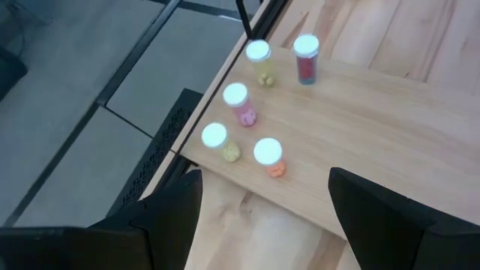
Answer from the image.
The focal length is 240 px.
If I put my fingers on the left side of the yellowish bottle seen at (215, 139), from the camera's view, are they between the yellowish bottle seen at (215, 139) and the small bottle seen at (307, 43)?
No
Suppose a calibration error shifted a marker from the small bottle seen at (307, 43) to the yellowish bottle seen at (215, 139). In which direction is the shift, left or right?
Left
If a printer prints this photo starting from its top edge, which of the small bottle seen at (307, 43) or the pink bottle seen at (235, 93) gets printed first?
The small bottle
